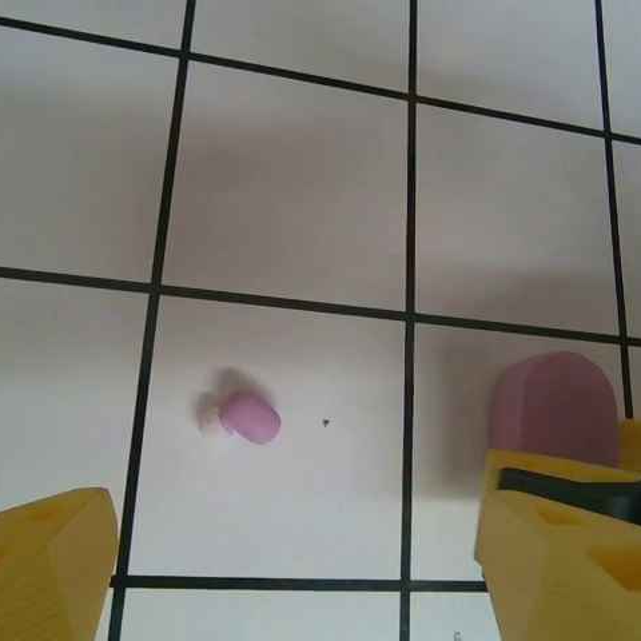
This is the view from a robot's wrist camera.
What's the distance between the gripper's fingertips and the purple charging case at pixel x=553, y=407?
Approximately 13.5 centimeters.
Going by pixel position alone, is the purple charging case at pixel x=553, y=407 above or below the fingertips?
Above.
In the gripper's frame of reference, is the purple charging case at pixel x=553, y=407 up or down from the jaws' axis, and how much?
4.0 centimeters down.
